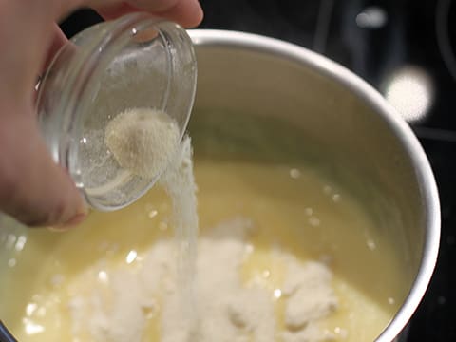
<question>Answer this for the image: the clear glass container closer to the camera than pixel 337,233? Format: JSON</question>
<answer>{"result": true}</answer>
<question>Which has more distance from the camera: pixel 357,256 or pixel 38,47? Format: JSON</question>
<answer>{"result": "pixel 357,256"}</answer>
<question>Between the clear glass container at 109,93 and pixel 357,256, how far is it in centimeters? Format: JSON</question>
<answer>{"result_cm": 12.7}</answer>
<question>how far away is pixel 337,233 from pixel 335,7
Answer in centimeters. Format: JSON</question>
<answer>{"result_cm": 11.7}</answer>
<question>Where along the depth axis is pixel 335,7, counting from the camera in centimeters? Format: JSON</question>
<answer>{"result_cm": 43.9}</answer>
